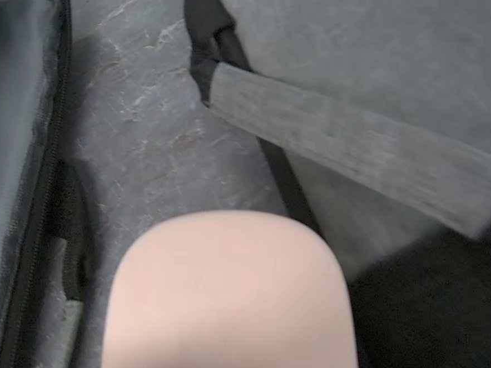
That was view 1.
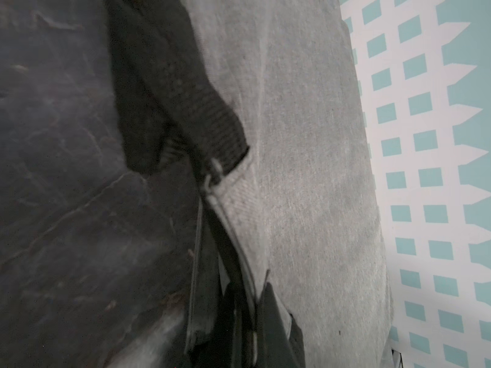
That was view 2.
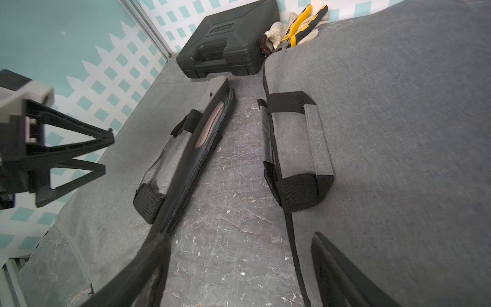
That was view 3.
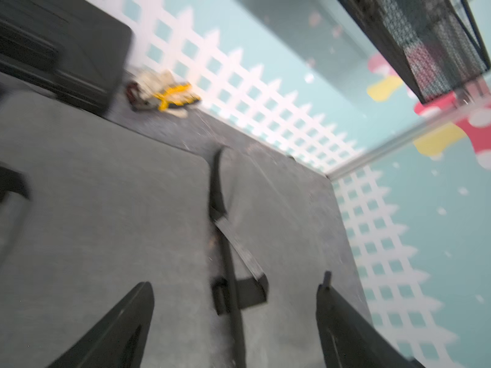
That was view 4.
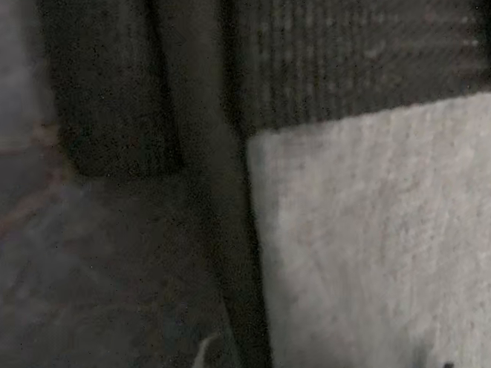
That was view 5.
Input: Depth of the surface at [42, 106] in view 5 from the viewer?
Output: Its depth is about 0.075 m.
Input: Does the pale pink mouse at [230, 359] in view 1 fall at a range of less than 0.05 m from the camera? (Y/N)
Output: N
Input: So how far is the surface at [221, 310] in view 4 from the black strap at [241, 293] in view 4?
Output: Roughly 0.042 m in a straight line.
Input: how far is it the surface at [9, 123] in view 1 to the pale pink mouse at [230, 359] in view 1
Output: About 0.169 m apart.
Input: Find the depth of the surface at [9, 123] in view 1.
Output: The surface at [9, 123] in view 1 sits about 0.187 m away.
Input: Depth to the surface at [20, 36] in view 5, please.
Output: The surface at [20, 36] in view 5 sits about 0.073 m away.
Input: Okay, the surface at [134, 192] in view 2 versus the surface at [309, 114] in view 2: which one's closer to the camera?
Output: Pretty sure it's the surface at [134, 192] in view 2.
